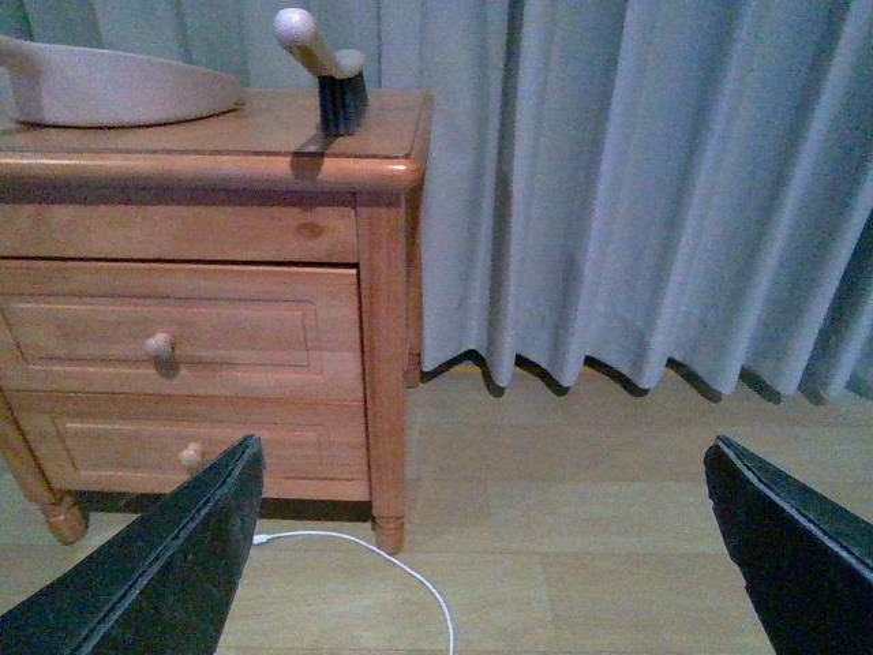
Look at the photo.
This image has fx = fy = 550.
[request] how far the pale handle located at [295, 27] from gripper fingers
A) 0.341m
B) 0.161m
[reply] A) 0.341m
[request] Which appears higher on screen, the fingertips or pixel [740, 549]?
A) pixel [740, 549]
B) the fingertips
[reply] B) the fingertips
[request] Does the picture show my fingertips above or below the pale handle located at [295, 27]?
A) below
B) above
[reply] A) below
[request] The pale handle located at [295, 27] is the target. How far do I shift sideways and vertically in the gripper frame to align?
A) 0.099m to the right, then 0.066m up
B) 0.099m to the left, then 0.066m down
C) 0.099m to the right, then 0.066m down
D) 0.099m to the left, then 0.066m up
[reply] D) 0.099m to the left, then 0.066m up
